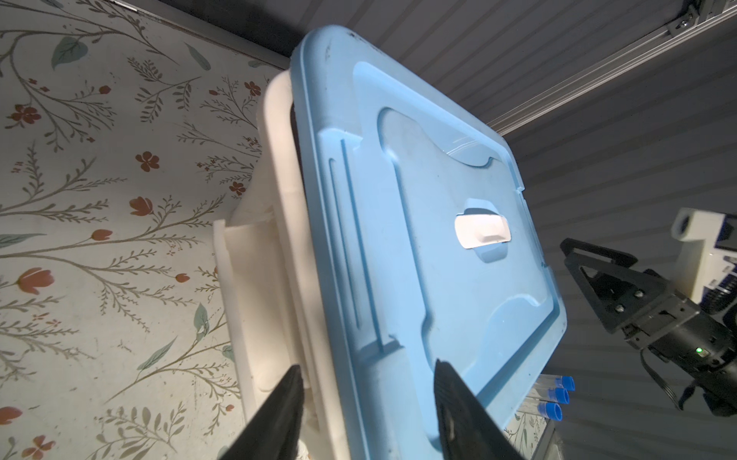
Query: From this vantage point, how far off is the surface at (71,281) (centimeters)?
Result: 18.3 cm
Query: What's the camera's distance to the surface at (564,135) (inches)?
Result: 24.9 in
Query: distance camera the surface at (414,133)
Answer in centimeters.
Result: 17.9 cm
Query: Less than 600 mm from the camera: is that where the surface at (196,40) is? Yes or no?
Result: yes
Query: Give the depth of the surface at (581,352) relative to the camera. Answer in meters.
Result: 0.623 m
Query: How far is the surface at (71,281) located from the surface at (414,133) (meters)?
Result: 0.262 m
